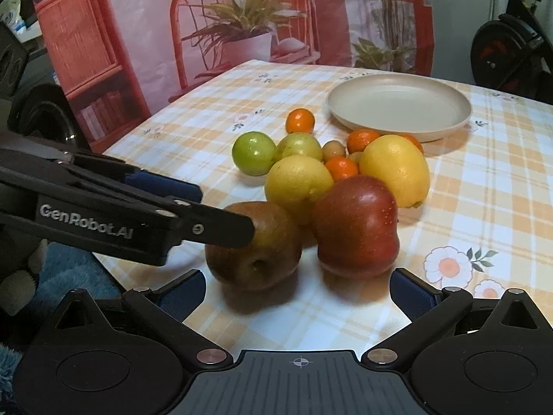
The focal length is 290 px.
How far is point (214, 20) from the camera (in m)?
0.626
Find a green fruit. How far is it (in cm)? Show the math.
Position in the image: (253, 149)
Opposite edges: (252, 175), (255, 131)
Size in the image = sqrt((255 - 252)**2 + (175 - 131)**2) = 44 px
True size ~ 4.5 cm
Depth = focal length * true size / size in the image = 290 * 4.5 / 44 = 29.7 cm
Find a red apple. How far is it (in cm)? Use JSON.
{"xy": [355, 216], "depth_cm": 16.7}
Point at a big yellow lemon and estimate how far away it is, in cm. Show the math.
Position in the image: (391, 158)
Opposite edges: (369, 143), (427, 194)
Size in the image = sqrt((427 - 369)**2 + (194 - 143)**2) = 77 px
True size ~ 6.3 cm
Depth = focal length * true size / size in the image = 290 * 6.3 / 77 = 23.7 cm
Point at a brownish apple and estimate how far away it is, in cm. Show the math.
Position in the image: (268, 260)
Opposite edges: (235, 288), (277, 205)
Size in the image = sqrt((277 - 235)**2 + (288 - 205)**2) = 93 px
True size ~ 6.0 cm
Depth = focal length * true size / size in the image = 290 * 6.0 / 93 = 18.7 cm
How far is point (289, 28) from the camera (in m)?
0.720
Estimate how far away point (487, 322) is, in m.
0.061
